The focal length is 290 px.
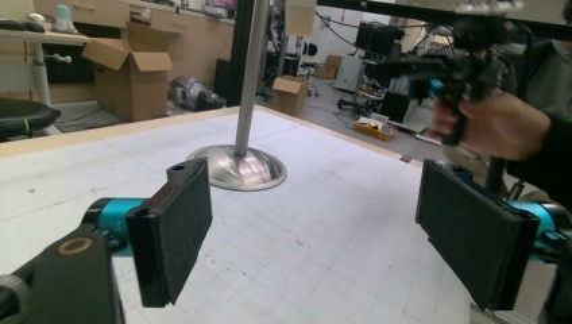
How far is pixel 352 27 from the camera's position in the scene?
3544 millimetres

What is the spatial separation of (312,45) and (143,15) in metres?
2.144

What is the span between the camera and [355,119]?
3.371 m

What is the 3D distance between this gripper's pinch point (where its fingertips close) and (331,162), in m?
0.416

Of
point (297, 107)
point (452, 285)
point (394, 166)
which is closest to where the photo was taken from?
point (452, 285)

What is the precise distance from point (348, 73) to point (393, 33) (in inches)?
28.43

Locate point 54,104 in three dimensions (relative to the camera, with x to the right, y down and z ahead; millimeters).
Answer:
(-1734, -429, 2173)

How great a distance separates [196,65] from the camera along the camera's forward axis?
3017mm

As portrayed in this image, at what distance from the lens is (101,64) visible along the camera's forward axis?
2041 millimetres

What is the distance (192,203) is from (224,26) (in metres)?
3.492

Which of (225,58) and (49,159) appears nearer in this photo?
(49,159)

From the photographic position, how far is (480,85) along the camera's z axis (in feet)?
1.021

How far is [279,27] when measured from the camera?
3.515 m

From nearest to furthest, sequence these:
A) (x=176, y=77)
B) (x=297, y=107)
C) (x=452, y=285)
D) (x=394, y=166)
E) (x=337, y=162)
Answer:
(x=452, y=285) < (x=337, y=162) < (x=394, y=166) < (x=176, y=77) < (x=297, y=107)

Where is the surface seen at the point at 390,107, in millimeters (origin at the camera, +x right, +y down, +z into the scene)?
(1199, -628, 3362)

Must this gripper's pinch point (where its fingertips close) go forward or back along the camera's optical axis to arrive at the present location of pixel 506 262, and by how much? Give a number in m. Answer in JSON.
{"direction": "back", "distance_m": 0.049}

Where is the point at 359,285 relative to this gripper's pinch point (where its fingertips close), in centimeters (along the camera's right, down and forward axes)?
(5.8, 10.6, 15.5)

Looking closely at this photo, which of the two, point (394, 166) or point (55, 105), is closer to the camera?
point (394, 166)

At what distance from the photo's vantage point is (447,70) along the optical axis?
336 mm

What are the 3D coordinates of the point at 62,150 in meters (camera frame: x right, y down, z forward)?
(-0.298, -0.015, 0.387)

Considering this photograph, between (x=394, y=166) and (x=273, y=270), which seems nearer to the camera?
(x=273, y=270)

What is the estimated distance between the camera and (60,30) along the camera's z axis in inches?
53.55

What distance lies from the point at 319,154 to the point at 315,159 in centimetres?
3.4

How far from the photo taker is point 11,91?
5.107 feet

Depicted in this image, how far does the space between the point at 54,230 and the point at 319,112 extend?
323.6 centimetres

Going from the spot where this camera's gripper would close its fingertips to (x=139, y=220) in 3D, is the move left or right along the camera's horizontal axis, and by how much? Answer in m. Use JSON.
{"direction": "left", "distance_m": 0.038}

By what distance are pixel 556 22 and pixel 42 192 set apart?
1.295m
